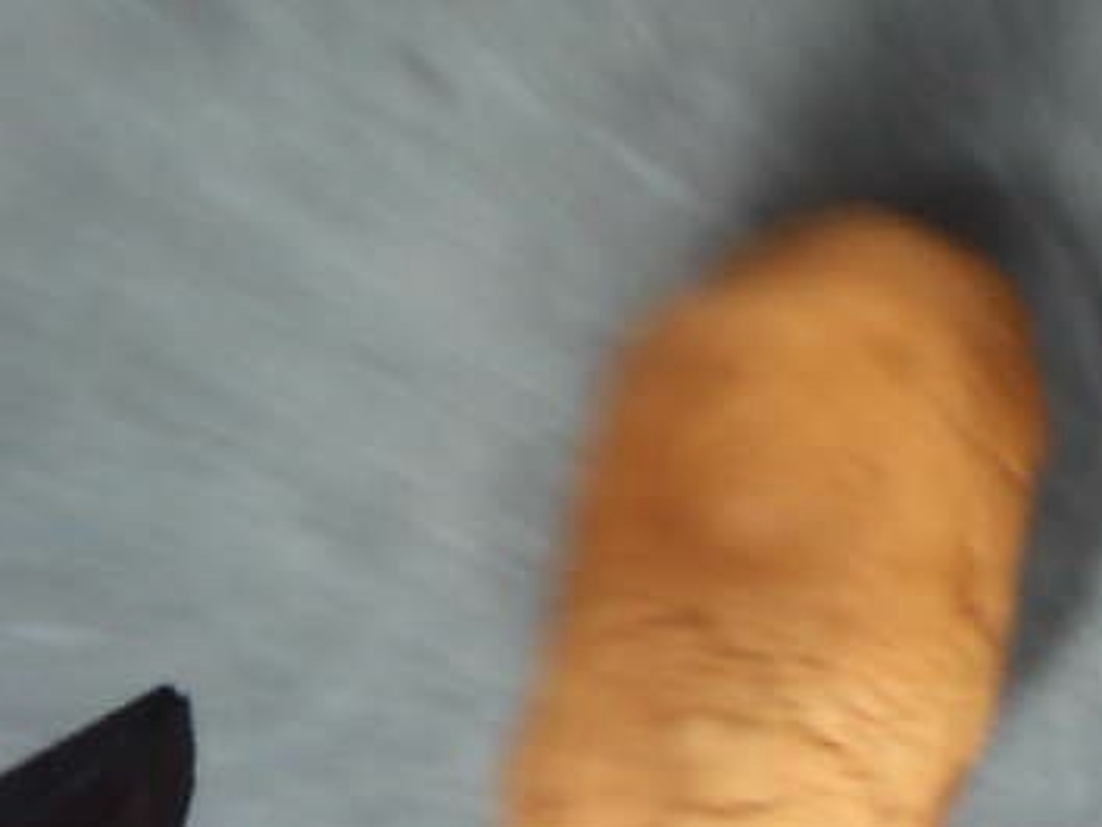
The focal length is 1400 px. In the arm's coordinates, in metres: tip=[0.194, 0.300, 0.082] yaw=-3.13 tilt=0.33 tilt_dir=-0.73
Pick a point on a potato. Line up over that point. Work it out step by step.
Potato: at (769, 678)
Spot straight below the gripper: (714, 683)
Offset right in the picture ≈ 0.005 m
Offset up in the picture ≈ 0.001 m
Picture right, in the arm's axes = (cos(yaw), sin(yaw)) = (cos(-3.13), sin(-3.13)) = (-1.000, -0.012)
Picture up, in the arm's axes = (-sin(yaw), cos(yaw)) = (0.012, -1.000)
Move = offset right * picture right + offset up * picture up = 0.005 * (-1.000, -0.012) + 0.001 * (0.012, -1.000) = (-0.005, -0.001) m
Goal = tip + move = (0.194, 0.300) + (-0.005, -0.001) = (0.189, 0.299) m
Distance to move = sqrt((-0.005)^2 + (-0.001)^2) = 0.005 m
Already lined up (within 0.02 m)? 0.005 < 0.02, so yes
